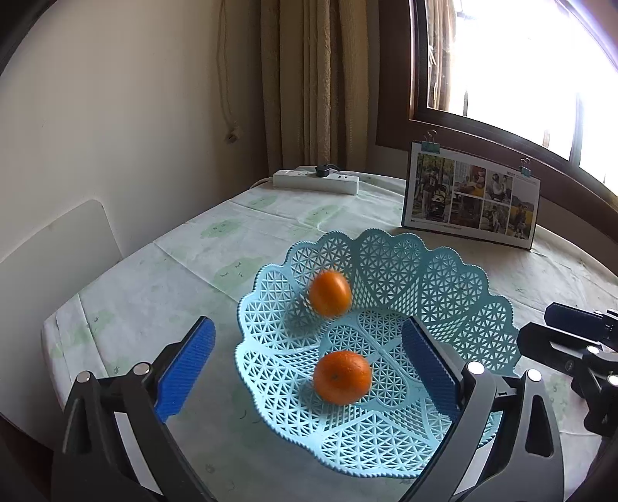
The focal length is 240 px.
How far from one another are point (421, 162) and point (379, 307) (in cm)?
25.0

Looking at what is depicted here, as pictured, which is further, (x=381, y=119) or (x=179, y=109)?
(x=381, y=119)

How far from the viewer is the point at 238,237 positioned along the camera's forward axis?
33.4cm

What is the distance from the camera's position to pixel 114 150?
0.40 meters

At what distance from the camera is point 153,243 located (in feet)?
1.05

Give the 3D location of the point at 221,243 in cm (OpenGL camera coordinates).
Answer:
(-12.0, 1.5, -32.1)

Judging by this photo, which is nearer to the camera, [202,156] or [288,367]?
[288,367]

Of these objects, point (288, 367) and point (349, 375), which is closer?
point (349, 375)

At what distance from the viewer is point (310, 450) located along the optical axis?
3.29 inches

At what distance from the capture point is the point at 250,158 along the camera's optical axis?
80.9 cm

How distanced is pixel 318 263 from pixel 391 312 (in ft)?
0.28

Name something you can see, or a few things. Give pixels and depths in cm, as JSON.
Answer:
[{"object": "photo board", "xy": [469, 201], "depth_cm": 32.3}, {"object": "light blue lattice basket", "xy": [444, 278], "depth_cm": 20.6}, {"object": "white power strip", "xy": [317, 180], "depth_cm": 48.1}]

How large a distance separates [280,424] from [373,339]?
11.8 cm

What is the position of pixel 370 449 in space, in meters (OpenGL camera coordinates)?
(0.037, -0.113, -0.098)

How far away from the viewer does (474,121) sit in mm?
608

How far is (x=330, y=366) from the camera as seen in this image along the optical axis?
139 mm

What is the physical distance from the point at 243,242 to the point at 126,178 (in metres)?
0.44

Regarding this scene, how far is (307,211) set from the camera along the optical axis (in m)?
0.40
